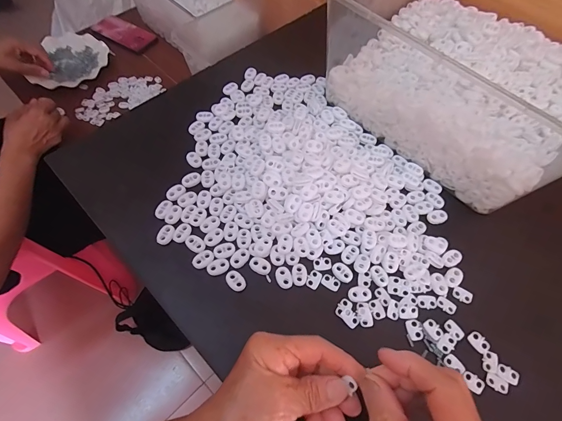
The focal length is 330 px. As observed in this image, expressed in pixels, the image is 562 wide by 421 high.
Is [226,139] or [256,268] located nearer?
[256,268]

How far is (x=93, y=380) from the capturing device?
3.478ft

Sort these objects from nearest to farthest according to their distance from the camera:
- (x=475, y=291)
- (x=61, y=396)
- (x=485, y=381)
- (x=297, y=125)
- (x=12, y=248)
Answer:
(x=485, y=381) → (x=475, y=291) → (x=297, y=125) → (x=12, y=248) → (x=61, y=396)

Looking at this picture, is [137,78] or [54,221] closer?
[54,221]

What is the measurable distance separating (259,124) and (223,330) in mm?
256

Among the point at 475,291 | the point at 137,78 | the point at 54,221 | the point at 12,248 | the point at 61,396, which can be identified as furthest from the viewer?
the point at 61,396

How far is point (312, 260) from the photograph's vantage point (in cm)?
33.7

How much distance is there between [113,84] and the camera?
75.5cm

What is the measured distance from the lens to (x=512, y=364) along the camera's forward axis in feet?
0.980

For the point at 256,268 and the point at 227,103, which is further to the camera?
the point at 227,103

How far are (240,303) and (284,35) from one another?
1.471ft

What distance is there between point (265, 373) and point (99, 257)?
2.559 ft

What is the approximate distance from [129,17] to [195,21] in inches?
13.33

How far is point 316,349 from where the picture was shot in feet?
0.765

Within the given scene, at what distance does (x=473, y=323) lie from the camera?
1.042ft

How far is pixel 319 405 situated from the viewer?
0.228 meters

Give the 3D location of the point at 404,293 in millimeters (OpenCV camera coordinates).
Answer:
(124, 84, 327)

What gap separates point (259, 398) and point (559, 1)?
1.975ft

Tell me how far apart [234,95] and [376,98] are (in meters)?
0.188

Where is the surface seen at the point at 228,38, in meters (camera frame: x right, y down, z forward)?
(-0.123, -0.402, 0.774)

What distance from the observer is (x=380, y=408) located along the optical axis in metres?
0.208

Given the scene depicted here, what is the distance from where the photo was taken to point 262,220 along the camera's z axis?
349 mm

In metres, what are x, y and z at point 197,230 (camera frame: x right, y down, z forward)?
(-0.089, 0.022, 0.347)
